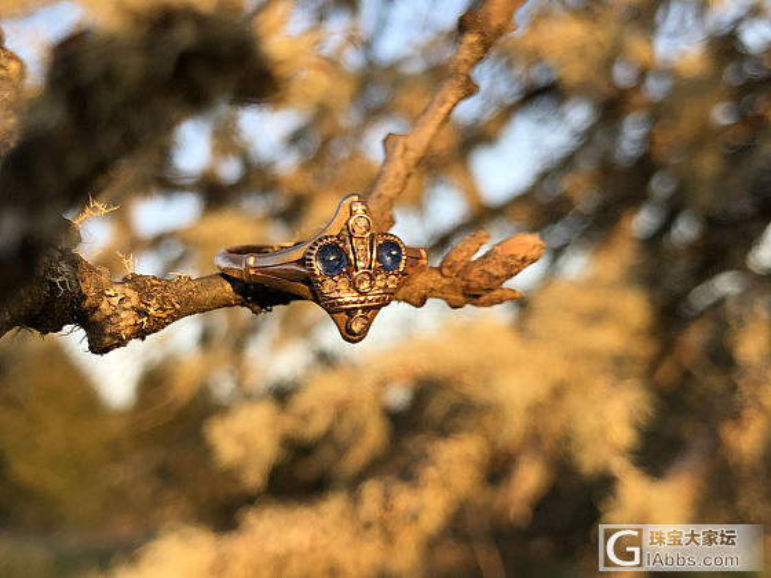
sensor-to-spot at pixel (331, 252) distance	13.9cm
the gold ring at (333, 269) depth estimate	13.9cm
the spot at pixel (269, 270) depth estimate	14.0cm
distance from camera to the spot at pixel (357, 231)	13.9cm
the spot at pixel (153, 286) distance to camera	13.9cm
